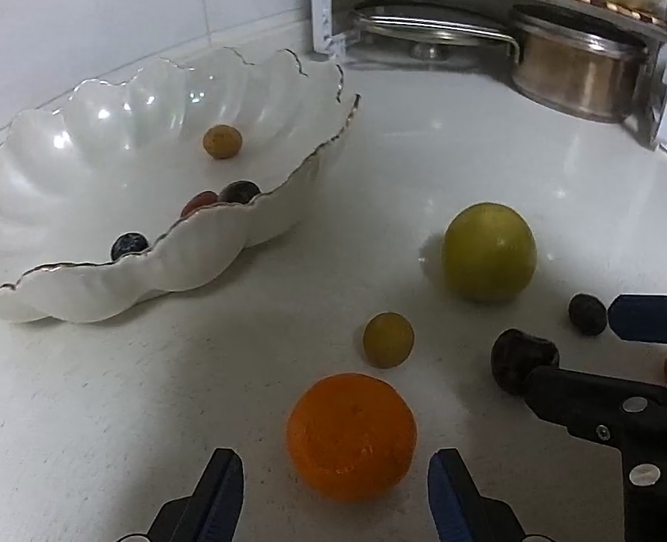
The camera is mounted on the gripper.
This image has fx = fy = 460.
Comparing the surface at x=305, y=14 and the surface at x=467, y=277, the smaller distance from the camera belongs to the surface at x=467, y=277.
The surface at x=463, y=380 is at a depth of 7.5 in.
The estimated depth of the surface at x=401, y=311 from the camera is 8.7 in.
